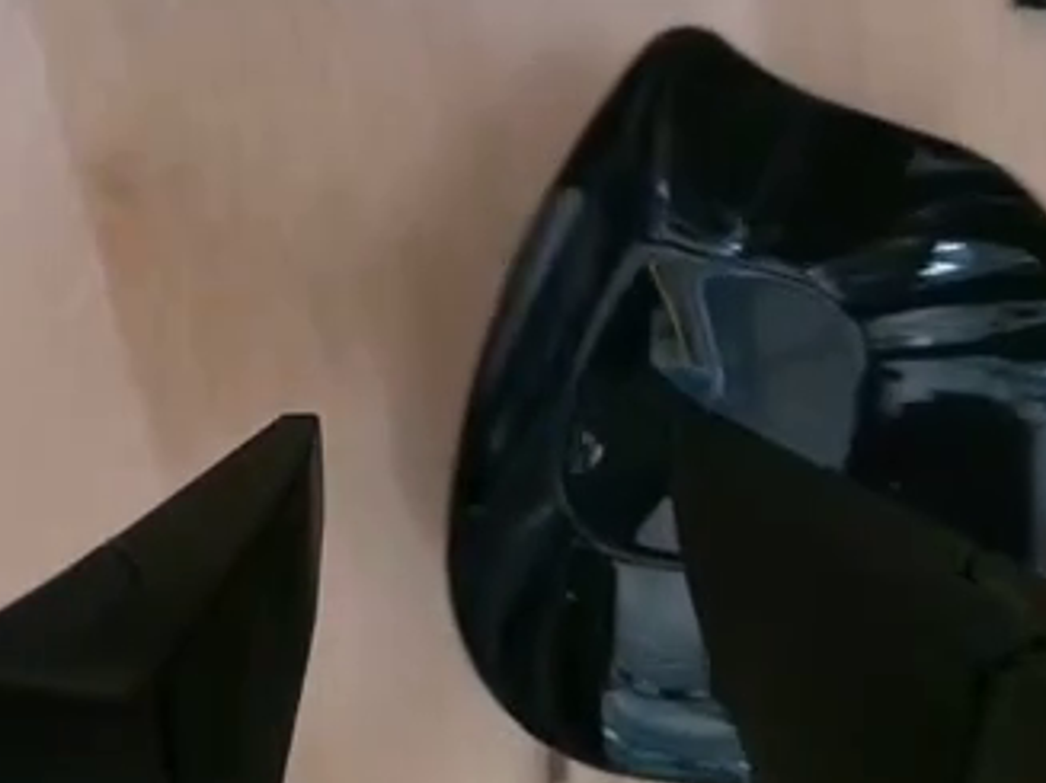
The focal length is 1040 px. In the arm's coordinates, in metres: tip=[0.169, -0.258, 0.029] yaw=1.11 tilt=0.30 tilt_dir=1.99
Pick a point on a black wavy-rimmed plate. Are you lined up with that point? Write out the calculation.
Black wavy-rimmed plate: at (782, 257)
Spot straight below the gripper: (490, 451)
Gap right in the image ~ 0.032 m
Gap up in the image ~ 0.021 m
Image right, in the arm's axes = (cos(yaw), sin(yaw)) = (cos(1.11), sin(1.11)) = (0.445, 0.896)
Image up, in the arm's axes = (-sin(yaw), cos(yaw)) = (-0.896, 0.445)
Move = gap right * image right + gap up * image up = 0.032 * (0.445, 0.896) + 0.021 * (-0.896, 0.445) = (-0.005, 0.038) m
New position = tip + move = (0.169, -0.258) + (-0.005, 0.038) = (0.164, -0.220) m
Distance to move = sqrt((-0.005)**2 + 0.038**2) = 0.038 m
Lined up (within 0.02 m)? 0.038 >= 0.02, so no
